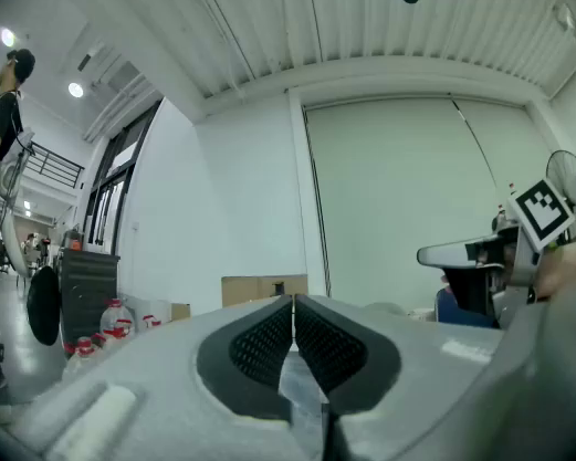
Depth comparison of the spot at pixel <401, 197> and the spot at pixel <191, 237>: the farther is the spot at pixel <191, 237>.
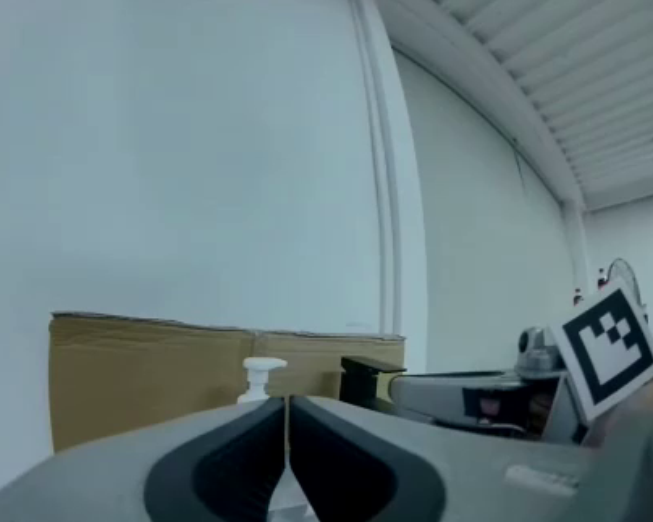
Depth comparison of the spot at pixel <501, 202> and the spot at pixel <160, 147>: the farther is the spot at pixel <501, 202>.
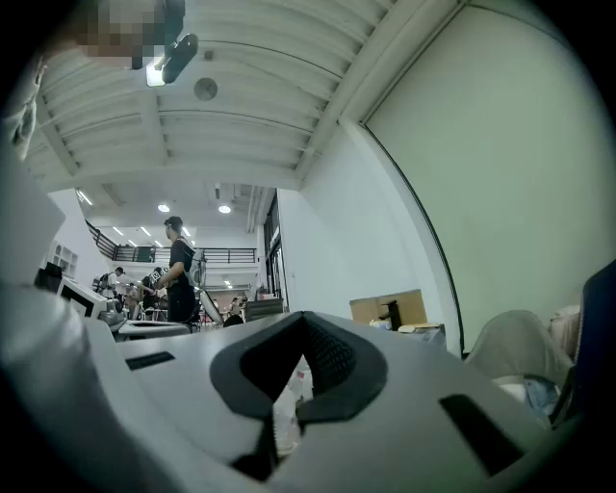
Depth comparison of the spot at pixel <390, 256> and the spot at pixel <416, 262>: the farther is the spot at pixel <390, 256>.
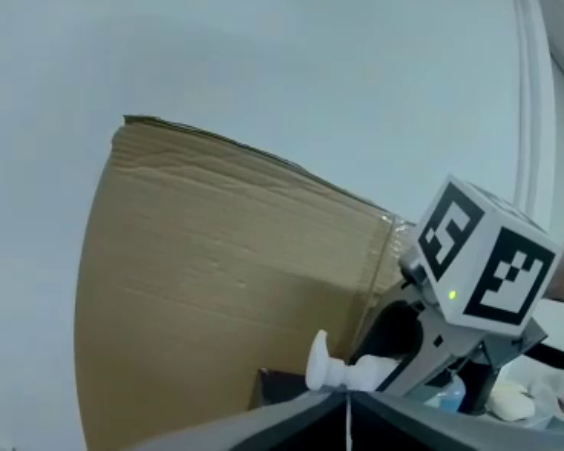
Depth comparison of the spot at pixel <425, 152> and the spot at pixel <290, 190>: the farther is the spot at pixel <425, 152>.
